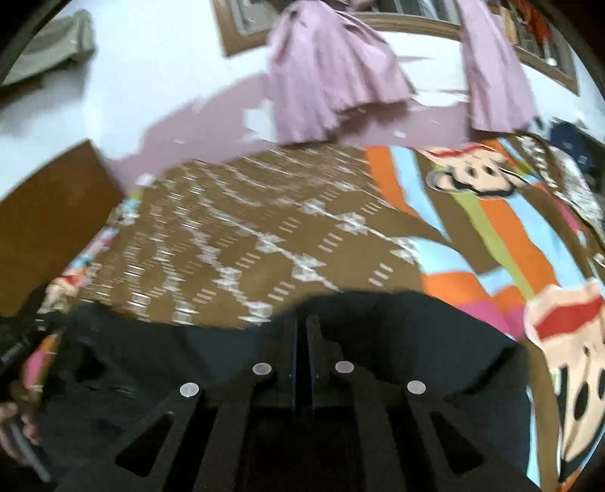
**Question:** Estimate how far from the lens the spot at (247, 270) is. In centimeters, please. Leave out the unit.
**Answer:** 27.9

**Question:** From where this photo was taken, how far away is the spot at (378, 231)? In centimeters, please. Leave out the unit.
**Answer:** 23.9

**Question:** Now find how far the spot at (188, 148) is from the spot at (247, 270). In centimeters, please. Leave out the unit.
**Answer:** 88.0

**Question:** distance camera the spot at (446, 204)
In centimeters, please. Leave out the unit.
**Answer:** 39.7

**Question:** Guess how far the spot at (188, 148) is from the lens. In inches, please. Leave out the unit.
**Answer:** 33.6

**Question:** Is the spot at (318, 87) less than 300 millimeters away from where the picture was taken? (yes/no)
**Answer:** No

